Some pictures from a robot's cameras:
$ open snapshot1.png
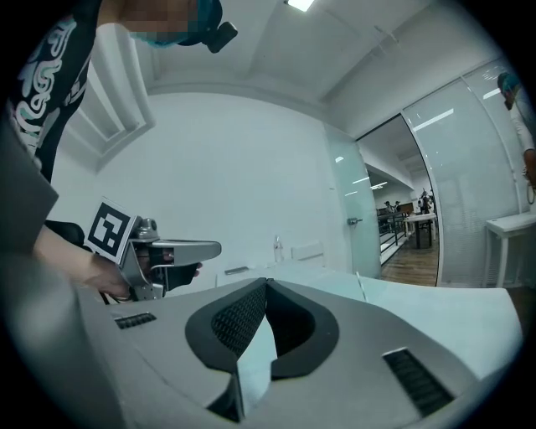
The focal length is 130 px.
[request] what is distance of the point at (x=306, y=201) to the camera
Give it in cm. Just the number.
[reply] 115
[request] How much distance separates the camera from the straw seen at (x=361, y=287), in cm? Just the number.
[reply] 37
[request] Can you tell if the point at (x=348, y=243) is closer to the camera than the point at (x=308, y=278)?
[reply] No.
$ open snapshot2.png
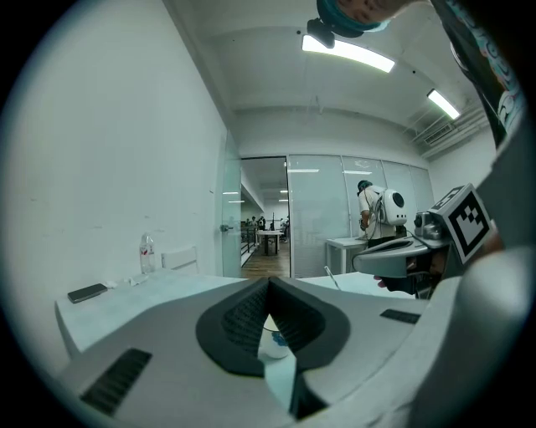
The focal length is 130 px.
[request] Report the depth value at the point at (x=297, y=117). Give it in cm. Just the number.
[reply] 220
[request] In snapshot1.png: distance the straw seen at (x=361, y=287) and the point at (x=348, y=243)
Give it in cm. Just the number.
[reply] 95
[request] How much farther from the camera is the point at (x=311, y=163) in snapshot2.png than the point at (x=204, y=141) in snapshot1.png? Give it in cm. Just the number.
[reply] 123
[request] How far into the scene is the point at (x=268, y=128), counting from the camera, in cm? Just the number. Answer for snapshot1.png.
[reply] 116
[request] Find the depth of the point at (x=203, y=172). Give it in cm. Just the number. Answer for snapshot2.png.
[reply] 112
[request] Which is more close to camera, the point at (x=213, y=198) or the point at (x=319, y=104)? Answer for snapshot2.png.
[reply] point at (x=213, y=198)
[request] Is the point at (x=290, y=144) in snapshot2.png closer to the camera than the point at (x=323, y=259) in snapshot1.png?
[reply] No.
